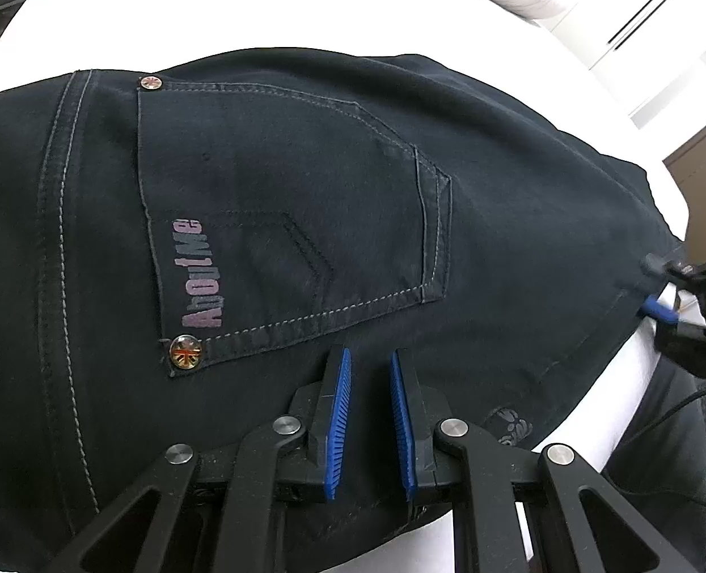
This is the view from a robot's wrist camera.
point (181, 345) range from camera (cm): 11
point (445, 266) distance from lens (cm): 16
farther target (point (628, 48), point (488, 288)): point (628, 48)
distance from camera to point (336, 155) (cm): 15
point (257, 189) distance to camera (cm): 13
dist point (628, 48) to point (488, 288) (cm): 195
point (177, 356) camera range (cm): 11
